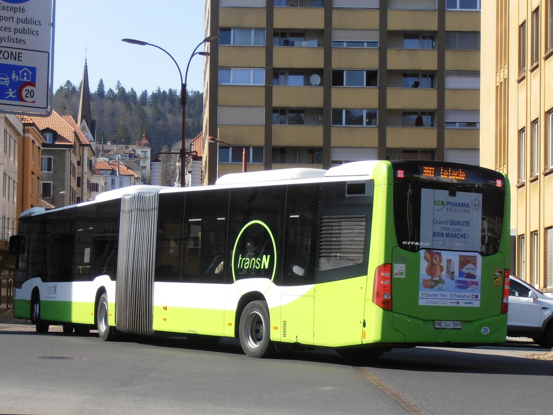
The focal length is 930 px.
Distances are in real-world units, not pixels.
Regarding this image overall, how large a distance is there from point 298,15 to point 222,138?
9353mm

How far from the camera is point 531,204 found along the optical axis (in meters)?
30.4

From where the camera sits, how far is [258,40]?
59.6 meters

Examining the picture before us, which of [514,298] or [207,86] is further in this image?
[207,86]

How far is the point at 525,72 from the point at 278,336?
19.6 meters

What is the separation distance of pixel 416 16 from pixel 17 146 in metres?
32.3

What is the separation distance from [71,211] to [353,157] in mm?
36919

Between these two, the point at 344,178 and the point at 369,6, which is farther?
the point at 369,6

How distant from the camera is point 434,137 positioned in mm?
59492

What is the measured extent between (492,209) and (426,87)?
4610cm

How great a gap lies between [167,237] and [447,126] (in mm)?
43306

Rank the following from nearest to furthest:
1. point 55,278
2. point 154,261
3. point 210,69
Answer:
1. point 154,261
2. point 55,278
3. point 210,69

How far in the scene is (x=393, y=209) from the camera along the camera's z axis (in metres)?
13.9

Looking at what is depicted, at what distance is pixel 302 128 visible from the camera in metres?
59.2

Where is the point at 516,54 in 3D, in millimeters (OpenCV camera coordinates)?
(8467, -5412, 32806)

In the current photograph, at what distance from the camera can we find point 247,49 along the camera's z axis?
5941 cm

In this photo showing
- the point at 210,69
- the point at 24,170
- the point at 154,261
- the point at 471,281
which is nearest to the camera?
the point at 471,281

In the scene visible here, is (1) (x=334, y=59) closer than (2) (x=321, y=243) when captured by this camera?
No

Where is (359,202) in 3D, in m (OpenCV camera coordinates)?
(1.27, -0.07, 14.16)

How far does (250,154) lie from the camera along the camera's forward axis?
58876mm

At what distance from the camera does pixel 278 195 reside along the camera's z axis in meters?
15.8

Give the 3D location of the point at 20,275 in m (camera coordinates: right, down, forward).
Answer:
(-7.69, 2.04, 27.94)

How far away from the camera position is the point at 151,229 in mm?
19439
